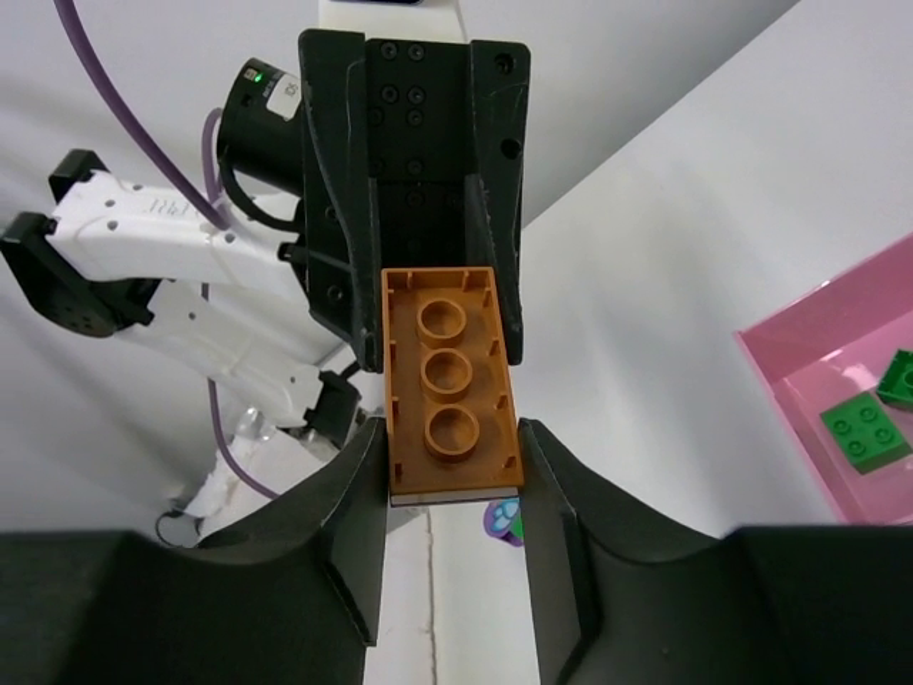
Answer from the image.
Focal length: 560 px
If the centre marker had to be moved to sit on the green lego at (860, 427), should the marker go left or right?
right
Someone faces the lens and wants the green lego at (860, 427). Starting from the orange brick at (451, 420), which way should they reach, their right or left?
left
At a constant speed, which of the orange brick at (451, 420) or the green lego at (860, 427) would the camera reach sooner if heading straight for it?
the orange brick
